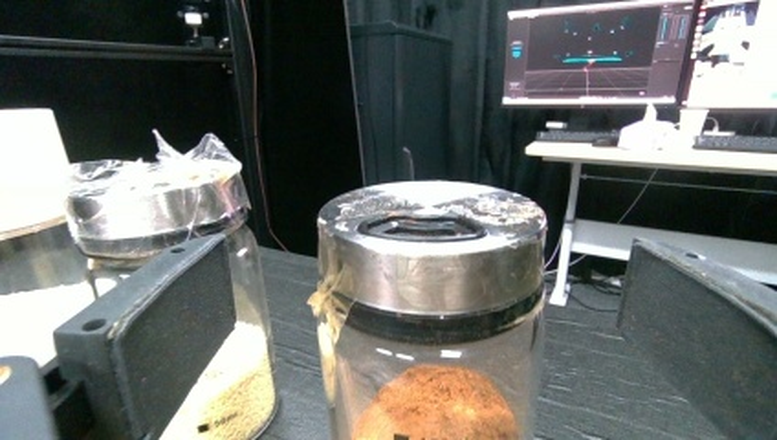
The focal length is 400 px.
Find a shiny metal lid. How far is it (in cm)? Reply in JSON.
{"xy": [429, 244], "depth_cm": 7.7}
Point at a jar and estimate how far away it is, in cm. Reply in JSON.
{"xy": [427, 301], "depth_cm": 7.6}
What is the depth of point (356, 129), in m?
1.391
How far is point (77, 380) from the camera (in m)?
0.056
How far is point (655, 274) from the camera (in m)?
0.079
